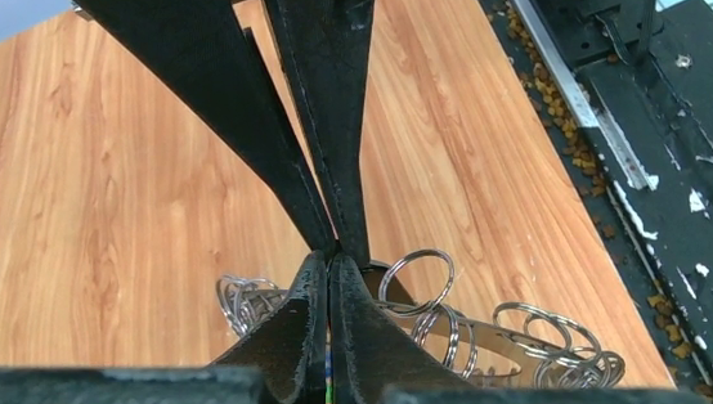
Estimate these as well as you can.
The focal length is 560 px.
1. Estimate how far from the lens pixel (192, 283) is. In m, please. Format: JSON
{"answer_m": 0.426}
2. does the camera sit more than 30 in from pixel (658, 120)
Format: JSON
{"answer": false}
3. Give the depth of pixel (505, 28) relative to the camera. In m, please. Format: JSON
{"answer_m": 0.476}
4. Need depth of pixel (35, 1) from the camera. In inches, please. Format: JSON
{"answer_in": 28.3}
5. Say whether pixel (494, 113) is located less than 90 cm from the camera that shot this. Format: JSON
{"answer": true}
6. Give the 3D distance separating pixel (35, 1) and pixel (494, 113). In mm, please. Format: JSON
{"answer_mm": 641}
